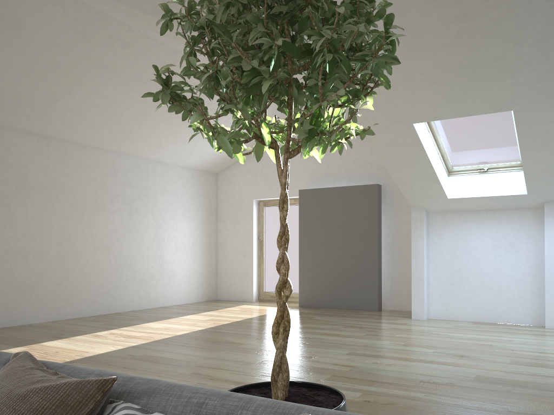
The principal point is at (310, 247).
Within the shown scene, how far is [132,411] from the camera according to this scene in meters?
1.11

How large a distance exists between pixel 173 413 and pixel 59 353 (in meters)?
4.44

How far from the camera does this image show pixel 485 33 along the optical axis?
4091 mm

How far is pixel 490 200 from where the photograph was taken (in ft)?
22.2

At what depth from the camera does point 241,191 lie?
10256mm

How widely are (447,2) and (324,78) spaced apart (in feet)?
9.56

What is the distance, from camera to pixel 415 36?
13.9ft

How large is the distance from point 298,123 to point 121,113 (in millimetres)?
6680

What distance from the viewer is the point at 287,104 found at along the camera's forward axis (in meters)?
1.44

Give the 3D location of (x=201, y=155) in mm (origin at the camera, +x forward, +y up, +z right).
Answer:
(9452, 1812, -2140)

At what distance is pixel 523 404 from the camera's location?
127 inches

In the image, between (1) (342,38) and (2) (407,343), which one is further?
(2) (407,343)

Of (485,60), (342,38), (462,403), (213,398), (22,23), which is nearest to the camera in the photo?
(213,398)

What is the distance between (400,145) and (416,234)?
1911mm

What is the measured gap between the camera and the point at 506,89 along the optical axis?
4.67 m

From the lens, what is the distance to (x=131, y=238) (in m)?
8.52

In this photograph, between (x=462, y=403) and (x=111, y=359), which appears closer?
(x=462, y=403)

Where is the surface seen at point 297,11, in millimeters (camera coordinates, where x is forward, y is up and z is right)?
(1304, 641, -34)

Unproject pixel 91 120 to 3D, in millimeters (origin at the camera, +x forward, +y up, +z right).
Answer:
(7163, 1890, -3260)

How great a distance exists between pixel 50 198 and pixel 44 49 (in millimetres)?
2414

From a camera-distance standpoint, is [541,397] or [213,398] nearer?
[213,398]

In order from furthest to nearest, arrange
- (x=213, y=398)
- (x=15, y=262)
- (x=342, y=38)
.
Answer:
(x=15, y=262) > (x=342, y=38) > (x=213, y=398)

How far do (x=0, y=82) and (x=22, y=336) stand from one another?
3101 millimetres
